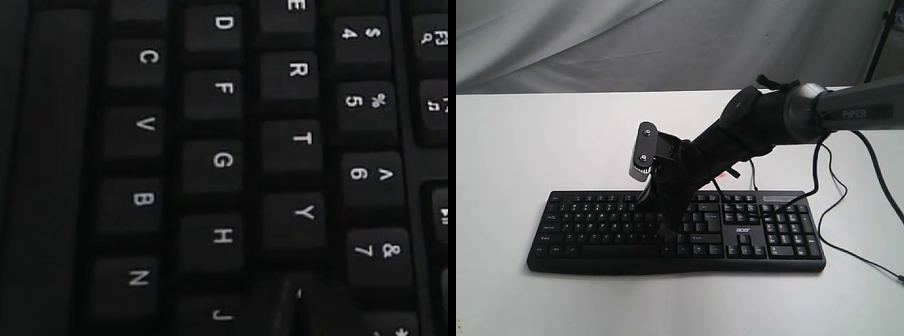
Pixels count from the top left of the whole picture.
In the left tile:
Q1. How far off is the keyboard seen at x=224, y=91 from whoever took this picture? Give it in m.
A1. 0.166 metres.

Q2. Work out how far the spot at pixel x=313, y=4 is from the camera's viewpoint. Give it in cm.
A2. 17.3 centimetres.

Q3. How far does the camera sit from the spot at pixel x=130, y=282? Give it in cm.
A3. 15.2 centimetres.

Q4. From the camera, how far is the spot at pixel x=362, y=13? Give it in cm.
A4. 17.4 centimetres.

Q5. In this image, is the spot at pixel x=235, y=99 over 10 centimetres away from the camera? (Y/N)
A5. Y.

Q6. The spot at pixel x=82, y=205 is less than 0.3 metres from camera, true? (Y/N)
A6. Y.

